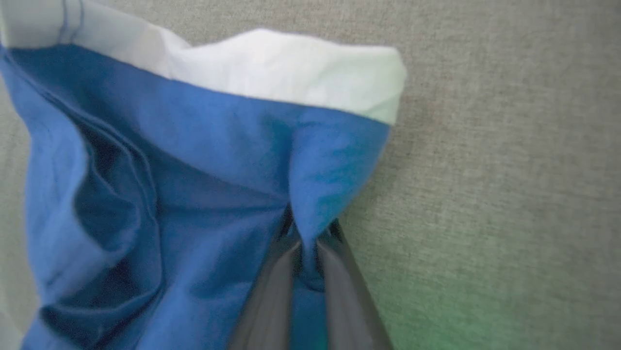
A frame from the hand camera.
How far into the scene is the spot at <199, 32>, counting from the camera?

Roughly 0.140 meters.

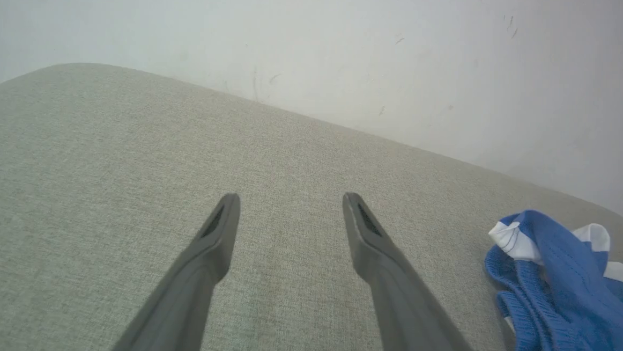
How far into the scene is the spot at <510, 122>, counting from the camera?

Roughly 0.543 meters.

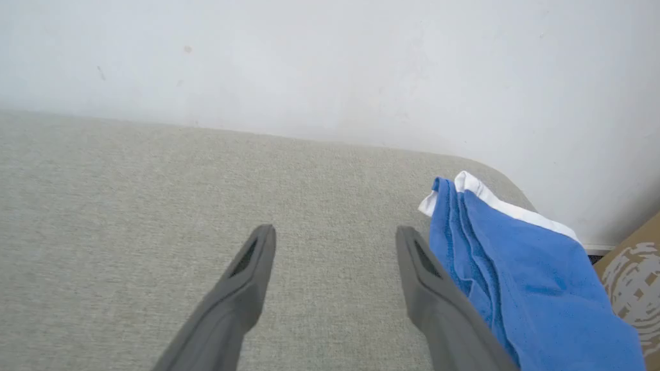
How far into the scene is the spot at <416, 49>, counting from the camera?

Roughly 0.431 meters.

